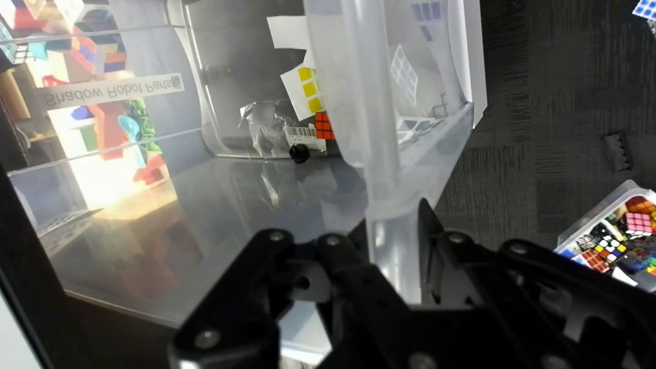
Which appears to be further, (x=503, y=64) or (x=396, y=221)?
(x=503, y=64)

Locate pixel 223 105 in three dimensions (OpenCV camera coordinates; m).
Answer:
(-0.143, -0.107, 0.503)

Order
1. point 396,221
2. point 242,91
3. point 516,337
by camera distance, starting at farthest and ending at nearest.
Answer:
point 242,91 → point 396,221 → point 516,337

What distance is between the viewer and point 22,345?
0.165 meters

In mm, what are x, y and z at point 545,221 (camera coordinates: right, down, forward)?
(730, 124, 1278)

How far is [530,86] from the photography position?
1.156m

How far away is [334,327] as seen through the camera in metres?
0.109

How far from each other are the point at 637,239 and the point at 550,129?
1.282 feet

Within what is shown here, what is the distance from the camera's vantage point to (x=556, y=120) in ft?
3.802

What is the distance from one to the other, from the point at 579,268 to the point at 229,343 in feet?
0.341

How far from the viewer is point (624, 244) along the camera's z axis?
42.44 inches

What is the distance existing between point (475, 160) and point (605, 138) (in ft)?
1.216

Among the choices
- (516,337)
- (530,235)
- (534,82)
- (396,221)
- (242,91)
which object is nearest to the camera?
(516,337)

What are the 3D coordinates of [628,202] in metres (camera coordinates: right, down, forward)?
(0.835, 0.047, 1.056)

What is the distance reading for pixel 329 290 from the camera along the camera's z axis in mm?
112

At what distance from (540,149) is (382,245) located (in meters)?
1.249

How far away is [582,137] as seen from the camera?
3.746 ft

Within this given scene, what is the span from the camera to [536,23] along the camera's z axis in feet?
3.582

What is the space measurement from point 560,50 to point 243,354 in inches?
50.79

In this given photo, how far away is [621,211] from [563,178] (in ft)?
0.616

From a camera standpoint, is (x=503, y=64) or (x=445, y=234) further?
(x=503, y=64)

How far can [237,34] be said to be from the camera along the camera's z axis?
17.88 inches
